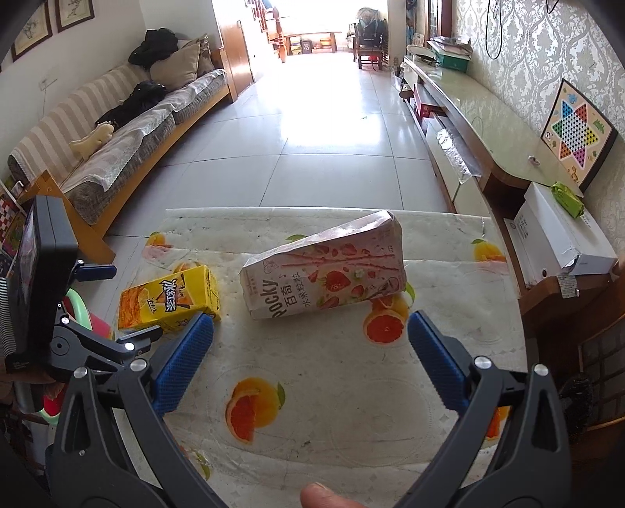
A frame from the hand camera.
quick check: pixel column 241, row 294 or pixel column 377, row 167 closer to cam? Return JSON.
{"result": "pixel column 241, row 294"}
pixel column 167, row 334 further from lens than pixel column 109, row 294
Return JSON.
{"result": false}
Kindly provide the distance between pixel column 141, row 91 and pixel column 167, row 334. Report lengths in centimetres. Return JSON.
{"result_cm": 170.4}
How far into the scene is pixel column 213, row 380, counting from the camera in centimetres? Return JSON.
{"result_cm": 20.3}
